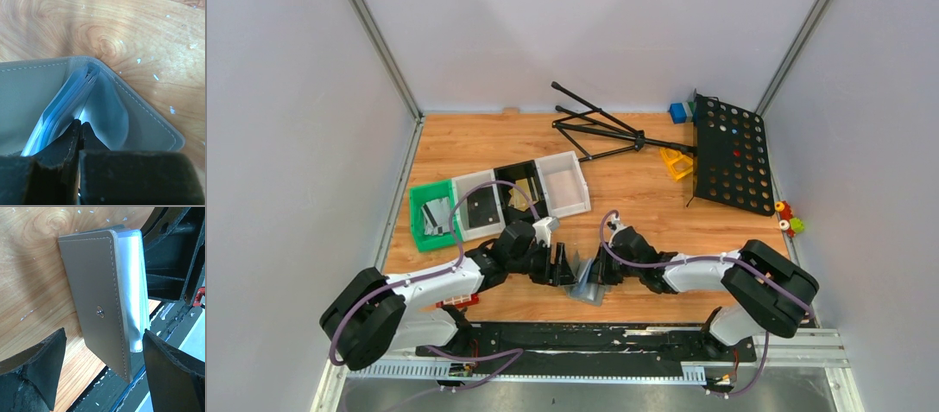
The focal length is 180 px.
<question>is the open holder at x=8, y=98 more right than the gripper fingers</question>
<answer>no</answer>
